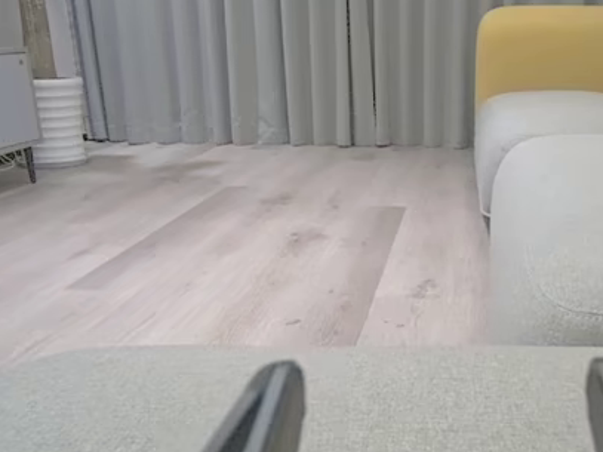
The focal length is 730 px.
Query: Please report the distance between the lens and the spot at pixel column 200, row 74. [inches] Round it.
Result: 152 in
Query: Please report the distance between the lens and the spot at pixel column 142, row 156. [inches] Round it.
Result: 140 in
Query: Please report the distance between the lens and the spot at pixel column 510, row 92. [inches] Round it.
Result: 110 in
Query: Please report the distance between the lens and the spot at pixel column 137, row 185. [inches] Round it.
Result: 116 in
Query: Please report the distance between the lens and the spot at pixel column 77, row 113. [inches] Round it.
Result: 132 in
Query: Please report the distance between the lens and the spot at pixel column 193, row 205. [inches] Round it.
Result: 101 in
